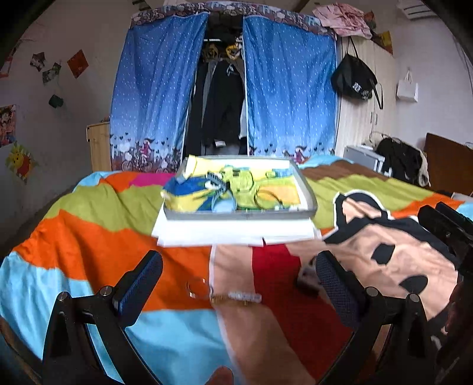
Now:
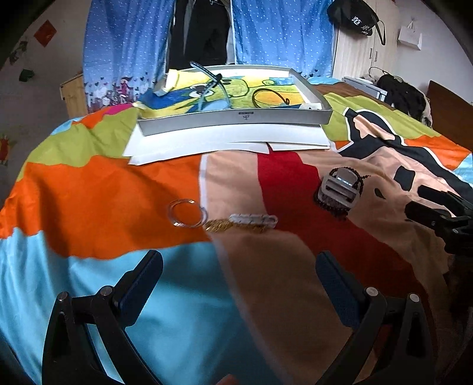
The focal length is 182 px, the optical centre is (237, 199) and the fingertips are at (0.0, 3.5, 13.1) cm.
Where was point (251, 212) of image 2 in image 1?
[244, 290]
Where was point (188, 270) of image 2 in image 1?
[197, 328]
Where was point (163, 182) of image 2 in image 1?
[182, 263]
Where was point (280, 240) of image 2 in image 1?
[263, 313]
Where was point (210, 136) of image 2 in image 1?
[219, 231]
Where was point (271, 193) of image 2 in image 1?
[260, 278]
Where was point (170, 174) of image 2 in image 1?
[187, 258]
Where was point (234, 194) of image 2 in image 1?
[233, 277]
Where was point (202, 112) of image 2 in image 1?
[214, 212]
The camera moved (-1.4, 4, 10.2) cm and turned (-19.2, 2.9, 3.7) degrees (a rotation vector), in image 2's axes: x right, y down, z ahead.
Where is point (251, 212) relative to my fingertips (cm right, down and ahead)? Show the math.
Match in image 1: (244, 290)
Lens distortion: too large to triangulate
Depth: about 22.7 cm
Right of the camera = (x - centre x) * depth / focal length = (251 - 237) * 22.7 / 182 = 1.7 cm
Down from the camera = (y - centre y) * depth / focal length = (212 - 199) * 22.7 / 182 = 1.6 cm
Offset = (right, down, depth) - fingertips = (1.7, 1.6, 22.7) - (0.0, 3.5, 13.1) = (1.7, -1.9, 9.6) cm
Would closing now pinch that exact spot? no
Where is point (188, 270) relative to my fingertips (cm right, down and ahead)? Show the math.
Match in image 1: (197, 328)
Lens distortion: too large to triangulate
Depth: about 13.8 cm
Right of the camera: about -4.0 cm
Down from the camera: about 5.9 cm
Offset = (right, down, depth) - fingertips = (-4.0, 5.9, 13.8) - (0.0, 3.5, 13.1) = (-4.0, 2.4, 0.7) cm
Would closing now pinch that exact spot? no
